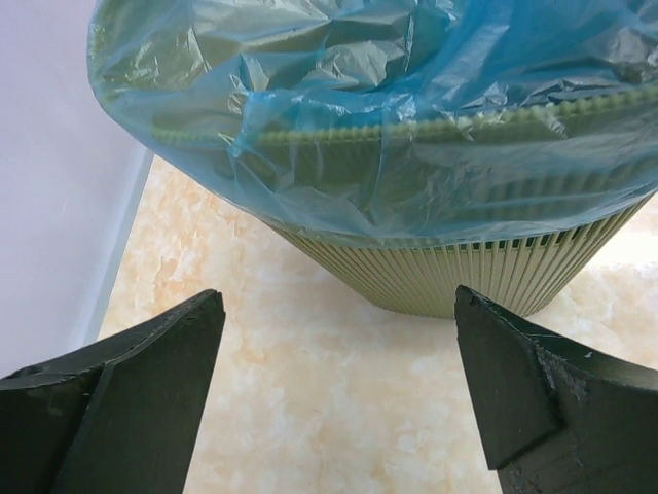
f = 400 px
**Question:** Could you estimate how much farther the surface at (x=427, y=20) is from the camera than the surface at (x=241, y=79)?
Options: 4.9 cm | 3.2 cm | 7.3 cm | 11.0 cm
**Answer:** 3.2 cm

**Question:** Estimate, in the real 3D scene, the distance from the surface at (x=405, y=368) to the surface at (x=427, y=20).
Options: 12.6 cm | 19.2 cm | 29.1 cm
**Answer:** 29.1 cm

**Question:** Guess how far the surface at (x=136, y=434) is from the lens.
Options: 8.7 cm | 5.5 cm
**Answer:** 8.7 cm

